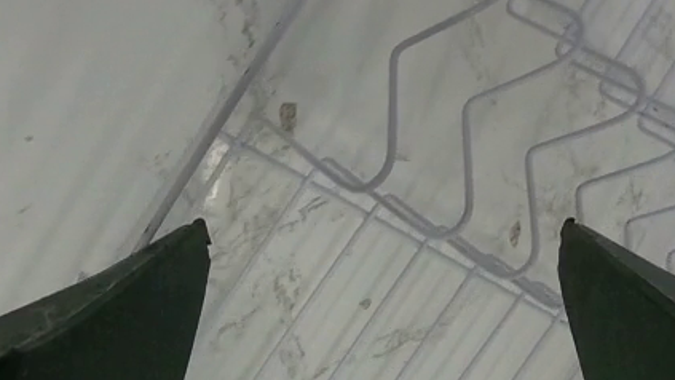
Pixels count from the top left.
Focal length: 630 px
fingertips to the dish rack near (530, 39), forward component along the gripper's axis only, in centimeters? Roughly 13.9 centimeters ahead of the tips.
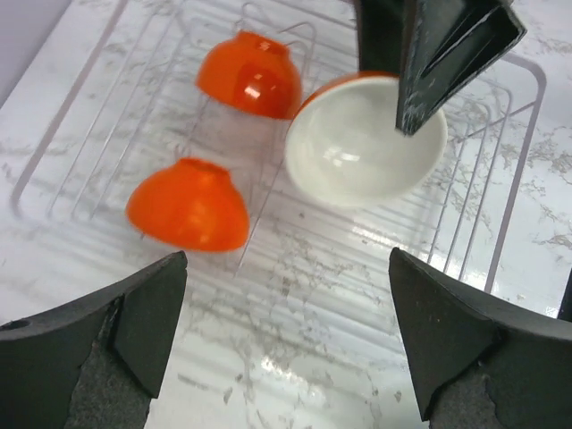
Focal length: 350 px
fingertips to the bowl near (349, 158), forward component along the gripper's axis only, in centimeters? Roughly 13.1 centimeters ahead of the tips.
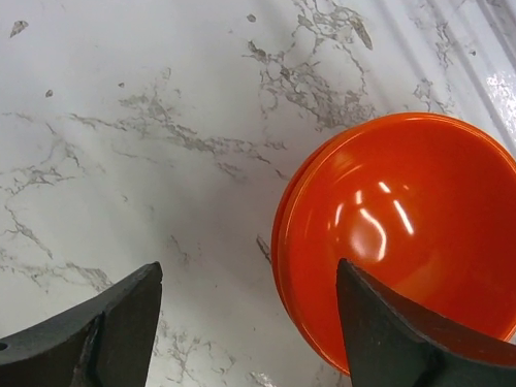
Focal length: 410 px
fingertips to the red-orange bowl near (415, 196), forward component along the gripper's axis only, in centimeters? Roughly 5.2 centimeters ahead of the tips.
